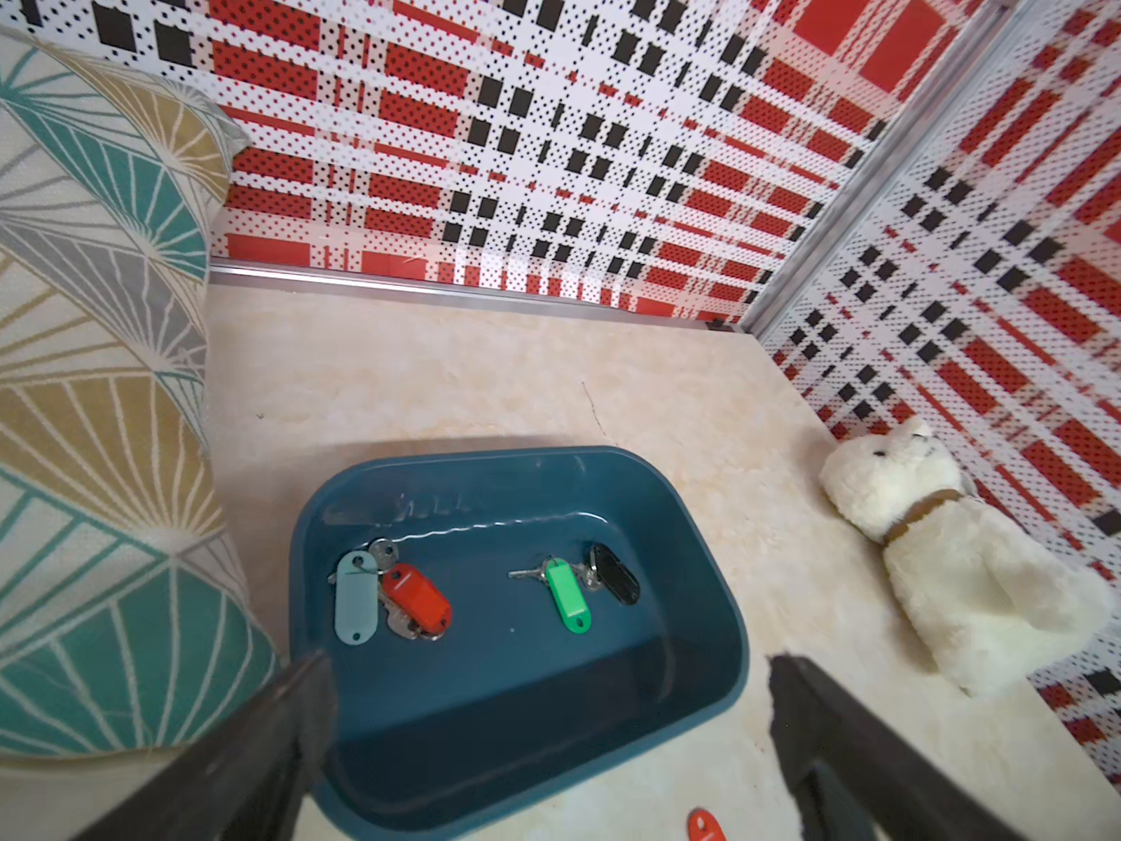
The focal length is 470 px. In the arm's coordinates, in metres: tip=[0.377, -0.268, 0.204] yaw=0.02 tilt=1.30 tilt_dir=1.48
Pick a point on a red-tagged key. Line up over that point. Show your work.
Red-tagged key: pixel (407, 585)
Going straight down, the gripper lands at: (390, 833)
Error right in the picture ≈ -0.017 m, after correcting for the viewing angle (in raw pixels, the point is right of the landing spot)
Error up in the picture ≈ 0.106 m
Picture right, in the arm's axes = (cos(yaw), sin(yaw)) = (cos(0.02), sin(0.02)) = (1.000, 0.020)
Picture up, in the arm's axes = (-sin(yaw), cos(yaw)) = (-0.020, 1.000)
Move = error right × picture right + error up × picture up = -0.017 × (1.000, 0.020) + 0.106 × (-0.020, 1.000) = (-0.019, 0.106) m
Goal = tip + move = (0.377, -0.268) + (-0.019, 0.106) = (0.358, -0.162) m
Length of the move = √((-0.019)² + 0.106²) = 0.108 m
Lined up before the move (within 0.02 m)? 0.108 ≥ 0.02, so no
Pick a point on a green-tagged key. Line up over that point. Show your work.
Green-tagged key: pixel (556, 573)
Going straight down, the gripper lands at: (390, 833)
Error right in the picture ≈ 0.082 m
Error up in the picture ≈ 0.134 m
Picture right, in the arm's axes = (cos(yaw), sin(yaw)) = (cos(0.02), sin(0.02)) = (1.000, 0.020)
Picture up, in the arm's axes = (-sin(yaw), cos(yaw)) = (-0.020, 1.000)
Move = error right × picture right + error up × picture up = 0.082 × (1.000, 0.020) + 0.134 × (-0.020, 1.000) = (0.079, 0.136) m
Goal = tip + move = (0.377, -0.268) + (0.079, 0.136) = (0.456, -0.132) m
Length of the move = √(0.079² + 0.136²) = 0.157 m
Lined up before the move (within 0.02 m)? 0.157 ≥ 0.02, so no
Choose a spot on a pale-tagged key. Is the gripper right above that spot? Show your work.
Pale-tagged key: pixel (355, 573)
Going straight down, the gripper lands at: (390, 833)
Error right in the picture ≈ -0.047 m
Error up in the picture ≈ 0.108 m
Picture right, in the arm's axes = (cos(yaw), sin(yaw)) = (cos(0.02), sin(0.02)) = (1.000, 0.020)
Picture up, in the arm's axes = (-sin(yaw), cos(yaw)) = (-0.020, 1.000)
Move = error right × picture right + error up × picture up = -0.047 × (1.000, 0.020) + 0.108 × (-0.020, 1.000) = (-0.049, 0.107) m
Goal = tip + move = (0.377, -0.268) + (-0.049, 0.107) = (0.328, -0.161) m
Length of the move = √((-0.049)² + 0.107²) = 0.118 m
Lined up (within 0.02 m)? 0.118 ≥ 0.02, so no
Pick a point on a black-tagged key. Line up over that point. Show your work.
Black-tagged key: pixel (612, 573)
Going straight down, the gripper lands at: (390, 833)
Error right in the picture ≈ 0.127 m
Error up in the picture ≈ 0.144 m
Picture right, in the arm's axes = (cos(yaw), sin(yaw)) = (cos(0.02), sin(0.02)) = (1.000, 0.020)
Picture up, in the arm's axes = (-sin(yaw), cos(yaw)) = (-0.020, 1.000)
Move = error right × picture right + error up × picture up = 0.127 × (1.000, 0.020) + 0.144 × (-0.020, 1.000) = (0.124, 0.147) m
Goal = tip + move = (0.377, -0.268) + (0.124, 0.147) = (0.501, -0.121) m
Length of the move = √(0.124² + 0.147²) = 0.192 m
Lined up before the move (within 0.02 m)? 0.192 ≥ 0.02, so no
